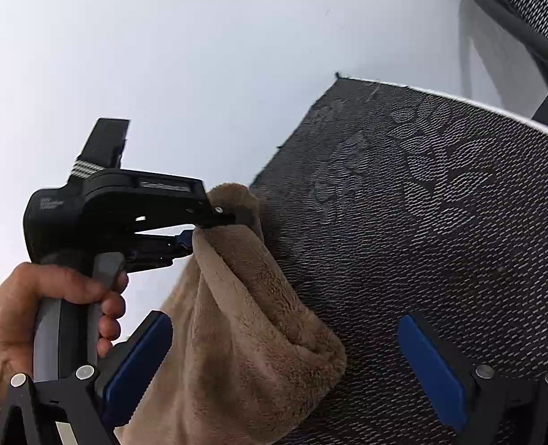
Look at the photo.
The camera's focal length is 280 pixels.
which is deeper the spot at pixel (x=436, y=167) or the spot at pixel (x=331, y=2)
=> The spot at pixel (x=331, y=2).
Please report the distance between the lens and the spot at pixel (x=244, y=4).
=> Around 30.3 cm.
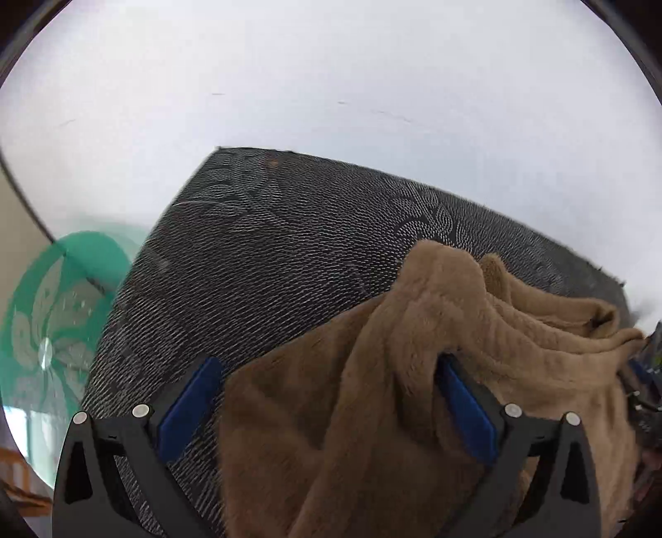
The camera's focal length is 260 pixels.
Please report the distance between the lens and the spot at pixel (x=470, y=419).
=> Around 6.9 cm.
